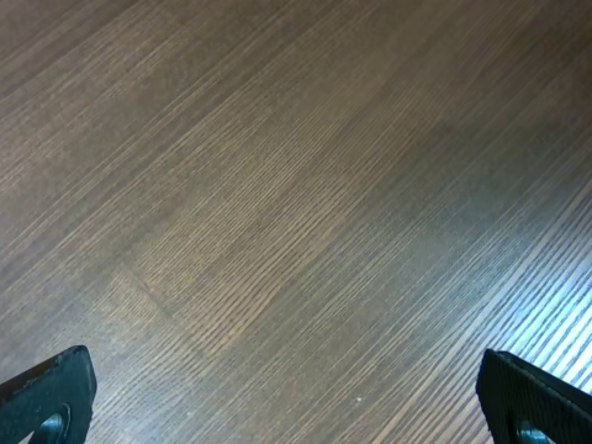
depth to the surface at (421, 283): 30.2 cm
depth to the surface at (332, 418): 28.3 cm
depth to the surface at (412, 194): 31.4 cm
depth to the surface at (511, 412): 8.3 cm
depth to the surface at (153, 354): 28.7 cm
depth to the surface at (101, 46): 33.1 cm
